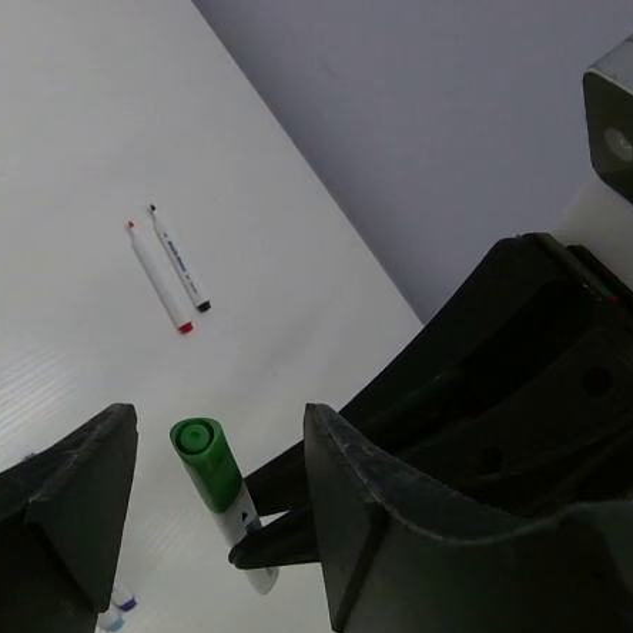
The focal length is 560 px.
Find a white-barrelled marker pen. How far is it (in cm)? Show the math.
Pixel: (174, 307)
Opposite edges: (128, 224), (189, 331)
Size in pixels = √((189 − 128)² + (331 − 224)²) = 123 px
Physical size ≈ 11.0 cm
Distance from the camera = focal length × physical size / size in pixels = 560 × 11.0 / 123 = 50.1 cm
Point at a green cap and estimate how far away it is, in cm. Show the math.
Pixel: (200, 442)
Opposite edges: (190, 472), (230, 452)
Size in pixels = √((230 − 190)² + (472 − 452)²) = 45 px
Physical size ≈ 1.2 cm
Distance from the camera = focal length × physical size / size in pixels = 560 × 1.2 / 45 = 14.9 cm
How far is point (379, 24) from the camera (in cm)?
64.5
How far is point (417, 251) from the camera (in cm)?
75.6
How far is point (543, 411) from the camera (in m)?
0.139
